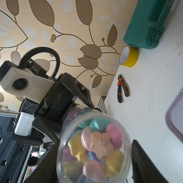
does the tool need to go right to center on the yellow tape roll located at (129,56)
yes
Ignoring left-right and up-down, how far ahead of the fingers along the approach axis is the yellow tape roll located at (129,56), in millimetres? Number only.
404
